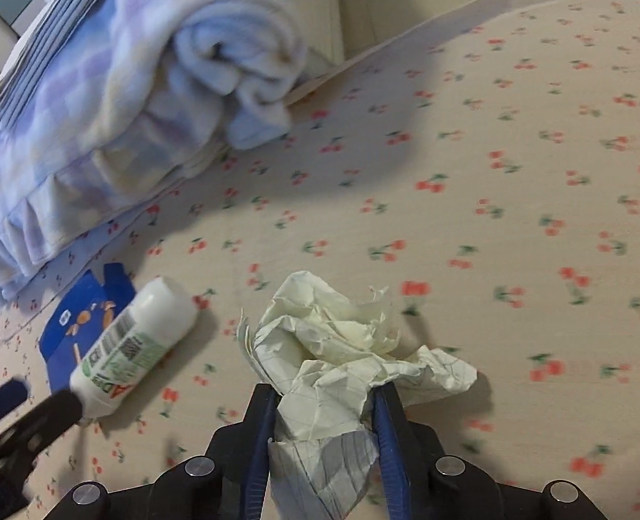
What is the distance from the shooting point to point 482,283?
0.165 meters

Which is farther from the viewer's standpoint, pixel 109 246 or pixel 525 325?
pixel 109 246

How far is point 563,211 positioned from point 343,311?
12.9 centimetres

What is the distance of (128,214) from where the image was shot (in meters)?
0.288

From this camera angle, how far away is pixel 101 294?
24.9 cm

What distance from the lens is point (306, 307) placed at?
11.9 centimetres

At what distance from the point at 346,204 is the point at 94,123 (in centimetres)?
17.5

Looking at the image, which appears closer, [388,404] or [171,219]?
[388,404]

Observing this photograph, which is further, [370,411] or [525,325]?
[525,325]

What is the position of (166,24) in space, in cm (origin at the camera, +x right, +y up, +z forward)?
(-7.2, 11.3, 14.7)

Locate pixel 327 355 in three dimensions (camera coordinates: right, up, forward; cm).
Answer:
(0.2, -2.7, 10.8)

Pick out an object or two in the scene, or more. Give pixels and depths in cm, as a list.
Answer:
- crumpled paper wad [350,357]: 10.7 cm
- bed sheet [529,162]: 18.5 cm

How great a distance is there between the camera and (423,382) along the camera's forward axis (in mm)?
108

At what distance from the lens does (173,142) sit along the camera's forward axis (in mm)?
231

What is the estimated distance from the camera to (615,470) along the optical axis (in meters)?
0.101

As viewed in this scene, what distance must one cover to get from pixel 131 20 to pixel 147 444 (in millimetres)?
239

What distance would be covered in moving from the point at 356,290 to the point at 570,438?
0.402 ft

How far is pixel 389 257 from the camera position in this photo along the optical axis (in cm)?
19.1
